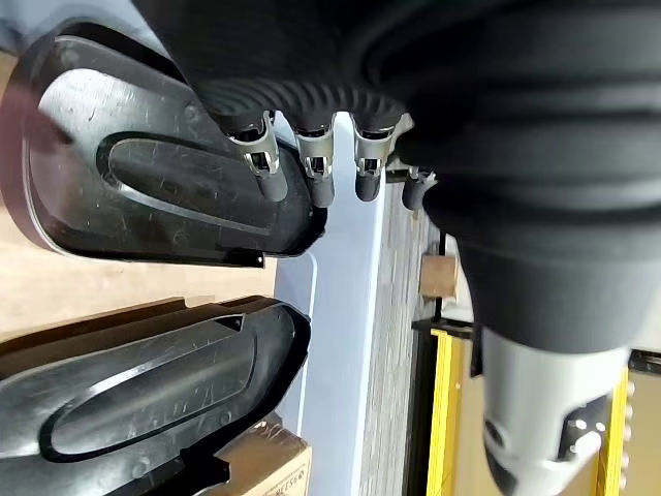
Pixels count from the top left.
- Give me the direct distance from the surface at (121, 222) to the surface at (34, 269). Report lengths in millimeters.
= 60
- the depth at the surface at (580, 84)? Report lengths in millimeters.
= 40
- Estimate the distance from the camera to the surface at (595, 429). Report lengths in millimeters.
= 61
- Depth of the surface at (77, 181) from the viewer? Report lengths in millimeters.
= 215
